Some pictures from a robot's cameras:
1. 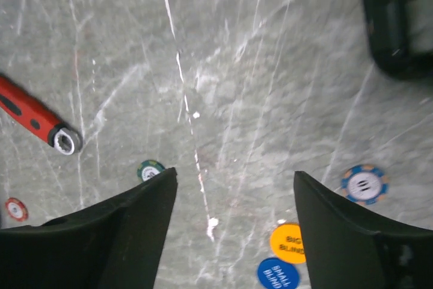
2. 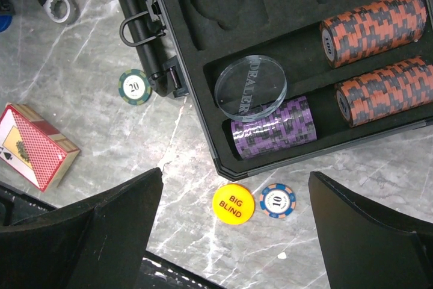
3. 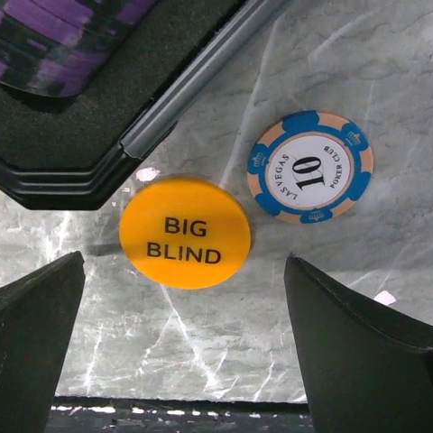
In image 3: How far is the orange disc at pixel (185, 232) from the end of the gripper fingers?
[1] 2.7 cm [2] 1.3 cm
[2] 1.3 cm
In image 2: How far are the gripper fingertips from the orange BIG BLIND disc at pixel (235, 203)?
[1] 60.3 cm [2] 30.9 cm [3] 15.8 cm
[3] 15.8 cm
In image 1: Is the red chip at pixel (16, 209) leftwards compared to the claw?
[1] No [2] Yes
[2] Yes
